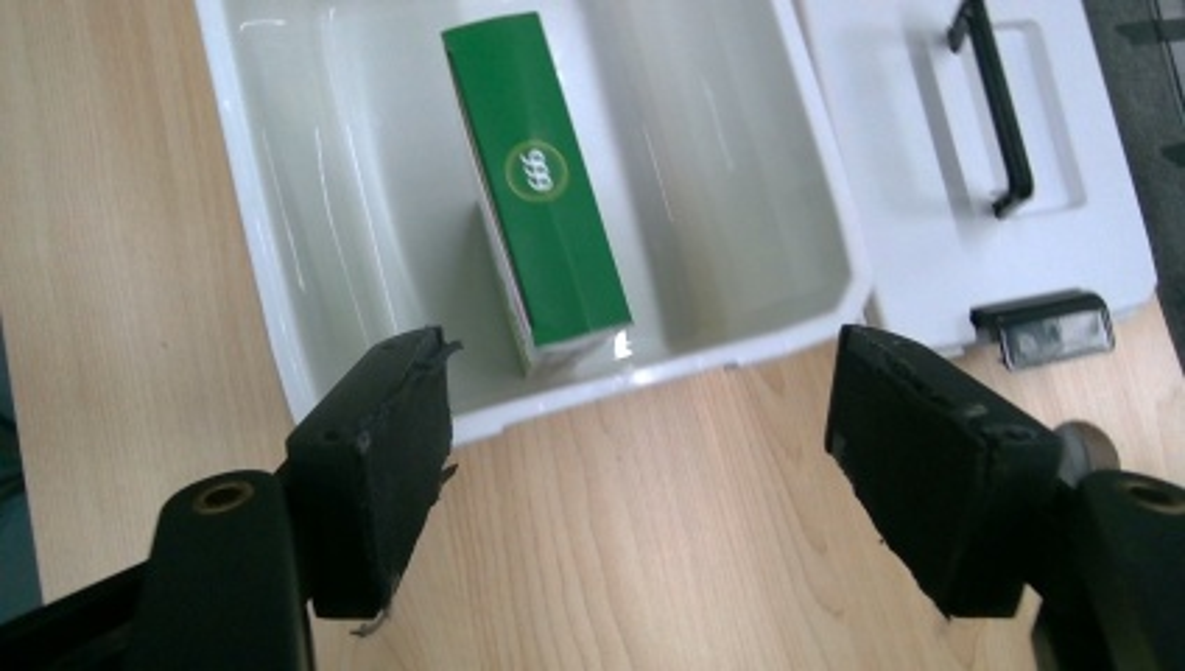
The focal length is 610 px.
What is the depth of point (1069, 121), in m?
0.332
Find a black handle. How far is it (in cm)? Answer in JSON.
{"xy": [1013, 155], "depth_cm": 28.0}
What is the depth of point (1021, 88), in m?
0.331
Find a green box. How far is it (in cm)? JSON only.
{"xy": [554, 255], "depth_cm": 15.7}
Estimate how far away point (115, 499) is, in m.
0.266
